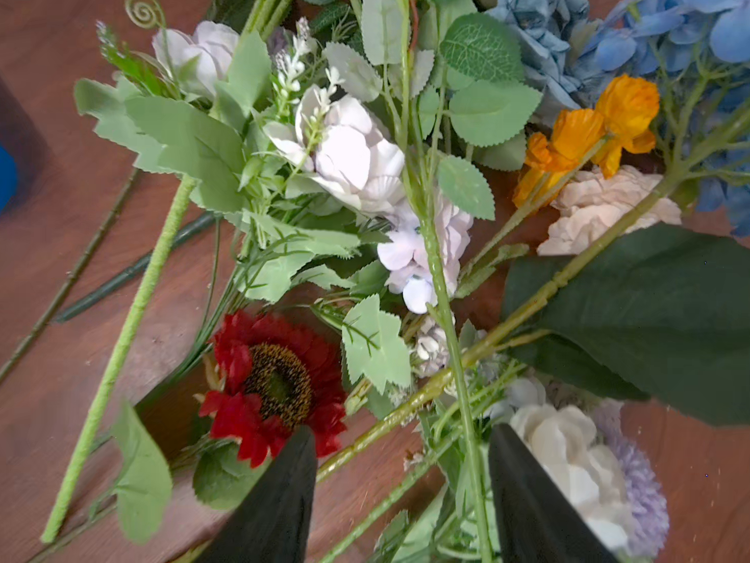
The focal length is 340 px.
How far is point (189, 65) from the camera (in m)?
0.17
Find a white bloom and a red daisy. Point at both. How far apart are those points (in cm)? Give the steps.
White bloom: pixel (594, 202), depth ~ 21.6 cm
Red daisy: pixel (281, 391), depth ~ 19.9 cm
Offset across the image ~ 21.7 cm
Depth offset = 21.6 - 19.9 = 1.7 cm
Distance = sqrt(offset across the image**2 + depth offset**2) = sqrt(21.7**2 + 1.7**2) = 21.8 cm
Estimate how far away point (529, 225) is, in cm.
25.8
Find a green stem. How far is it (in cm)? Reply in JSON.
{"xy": [158, 259], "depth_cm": 18.1}
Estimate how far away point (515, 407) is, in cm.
20.3
